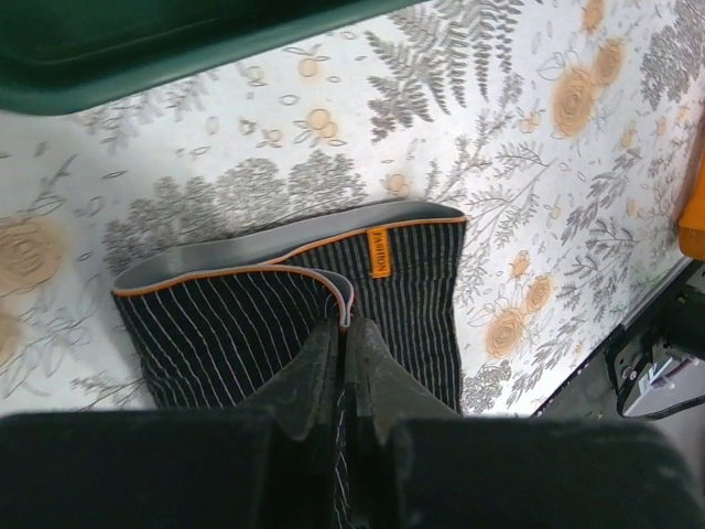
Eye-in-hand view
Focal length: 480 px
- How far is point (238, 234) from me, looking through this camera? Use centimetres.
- About 23.1 centimeters from the camera.
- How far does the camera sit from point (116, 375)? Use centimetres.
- Roughly 22.1 centimeters from the viewpoint.
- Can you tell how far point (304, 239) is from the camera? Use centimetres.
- 24.5 centimeters or so.
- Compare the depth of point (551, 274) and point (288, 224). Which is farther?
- Point (551, 274) is the more distant one.
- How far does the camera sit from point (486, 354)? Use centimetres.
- Roughly 36.1 centimeters from the viewpoint.
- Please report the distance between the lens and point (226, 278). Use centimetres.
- It's roughly 20.4 centimeters from the lens.
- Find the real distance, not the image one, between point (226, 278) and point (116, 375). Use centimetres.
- 7.5 centimeters or so.
